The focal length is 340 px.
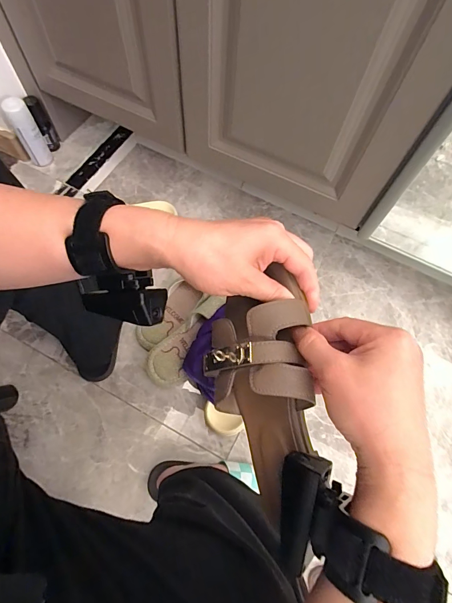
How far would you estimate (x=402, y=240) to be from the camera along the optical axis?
83.7 cm

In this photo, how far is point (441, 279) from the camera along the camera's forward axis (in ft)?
2.725

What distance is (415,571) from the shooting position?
0.558ft

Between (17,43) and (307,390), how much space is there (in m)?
0.972

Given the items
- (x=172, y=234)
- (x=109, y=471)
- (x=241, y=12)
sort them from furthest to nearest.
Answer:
(x=109, y=471) > (x=241, y=12) > (x=172, y=234)

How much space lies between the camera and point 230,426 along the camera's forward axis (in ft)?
2.046

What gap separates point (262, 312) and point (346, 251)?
0.663 meters

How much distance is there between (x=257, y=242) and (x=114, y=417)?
55.9cm

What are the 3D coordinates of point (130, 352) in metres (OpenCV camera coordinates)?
(-0.201, 0.107, 0.709)

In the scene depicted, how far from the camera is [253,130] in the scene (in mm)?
757

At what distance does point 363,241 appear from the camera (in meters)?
0.852

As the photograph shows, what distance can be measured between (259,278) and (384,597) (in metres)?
0.189

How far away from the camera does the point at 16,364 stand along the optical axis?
2.244 feet

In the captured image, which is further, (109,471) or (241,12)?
(109,471)

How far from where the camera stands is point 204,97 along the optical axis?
637mm

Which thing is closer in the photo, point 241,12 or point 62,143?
point 241,12

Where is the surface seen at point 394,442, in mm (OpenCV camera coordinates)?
(95, 79, 189)

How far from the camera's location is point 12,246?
244mm

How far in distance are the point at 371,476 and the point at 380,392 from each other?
0.048 meters

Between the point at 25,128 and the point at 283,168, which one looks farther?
the point at 25,128

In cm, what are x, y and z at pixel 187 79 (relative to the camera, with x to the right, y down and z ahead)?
(-7.2, -41.3, 62.9)

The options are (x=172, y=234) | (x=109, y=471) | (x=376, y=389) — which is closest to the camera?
(x=376, y=389)

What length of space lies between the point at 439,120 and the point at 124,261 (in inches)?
18.30
